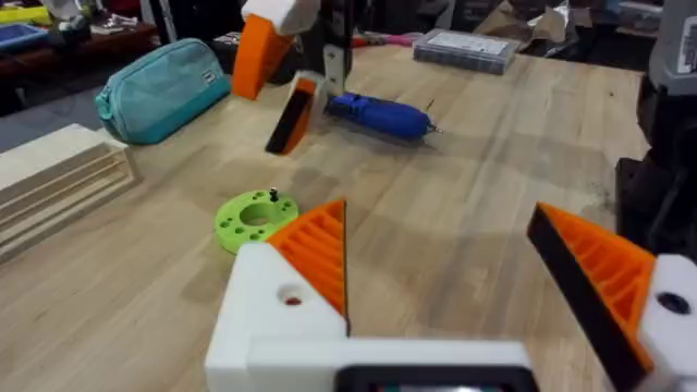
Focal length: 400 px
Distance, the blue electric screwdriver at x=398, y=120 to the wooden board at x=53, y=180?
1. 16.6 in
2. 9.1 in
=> 1
